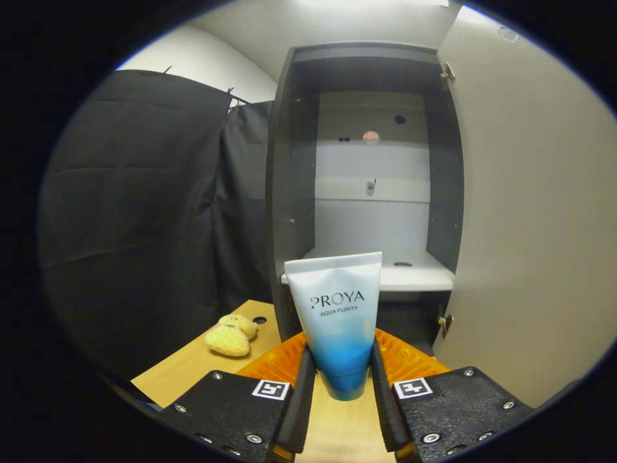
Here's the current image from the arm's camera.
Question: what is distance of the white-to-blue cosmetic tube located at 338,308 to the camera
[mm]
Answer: Around 95 mm

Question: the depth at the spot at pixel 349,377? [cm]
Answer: Around 9.8 cm

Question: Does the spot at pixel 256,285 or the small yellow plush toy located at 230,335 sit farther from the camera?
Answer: The spot at pixel 256,285

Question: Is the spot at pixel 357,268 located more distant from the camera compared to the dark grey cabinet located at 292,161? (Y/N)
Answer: N

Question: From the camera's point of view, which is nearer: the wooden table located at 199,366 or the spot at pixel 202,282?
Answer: The wooden table located at 199,366

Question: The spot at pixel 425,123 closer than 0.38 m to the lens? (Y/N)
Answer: N

